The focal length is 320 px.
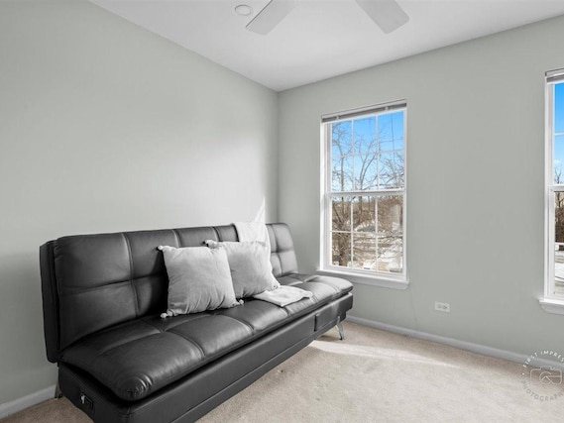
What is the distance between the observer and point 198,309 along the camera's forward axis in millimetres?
1995

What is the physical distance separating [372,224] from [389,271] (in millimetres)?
496

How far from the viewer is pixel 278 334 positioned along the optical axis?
201 centimetres

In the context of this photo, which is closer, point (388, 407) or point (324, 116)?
point (388, 407)

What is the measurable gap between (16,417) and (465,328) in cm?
312

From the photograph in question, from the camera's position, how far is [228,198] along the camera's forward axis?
10.4ft

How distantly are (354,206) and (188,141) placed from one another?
1.77 meters

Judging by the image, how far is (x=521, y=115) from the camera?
7.87 ft

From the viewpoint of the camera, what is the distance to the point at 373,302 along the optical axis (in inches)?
123

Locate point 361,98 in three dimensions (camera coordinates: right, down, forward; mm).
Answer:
(797, -1135, 3193)

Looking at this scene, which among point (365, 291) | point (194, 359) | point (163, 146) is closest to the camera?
point (194, 359)

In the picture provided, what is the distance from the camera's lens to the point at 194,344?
5.15 ft

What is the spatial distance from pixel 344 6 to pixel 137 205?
2.07 m

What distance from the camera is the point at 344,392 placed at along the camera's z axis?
78.8 inches

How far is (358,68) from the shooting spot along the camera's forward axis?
125 inches

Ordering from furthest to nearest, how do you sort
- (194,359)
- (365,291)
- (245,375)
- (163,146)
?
(365,291), (163,146), (245,375), (194,359)

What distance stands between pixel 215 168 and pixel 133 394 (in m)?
2.12

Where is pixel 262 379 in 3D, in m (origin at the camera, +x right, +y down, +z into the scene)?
(-0.13, 1.14, 2.15)

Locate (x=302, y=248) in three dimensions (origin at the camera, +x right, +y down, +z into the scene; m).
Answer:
(0.24, 0.42, 3.63)

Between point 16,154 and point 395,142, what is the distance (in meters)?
2.94

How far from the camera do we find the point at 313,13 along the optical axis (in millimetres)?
2279

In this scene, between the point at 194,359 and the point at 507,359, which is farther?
the point at 507,359

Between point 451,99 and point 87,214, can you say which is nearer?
point 87,214
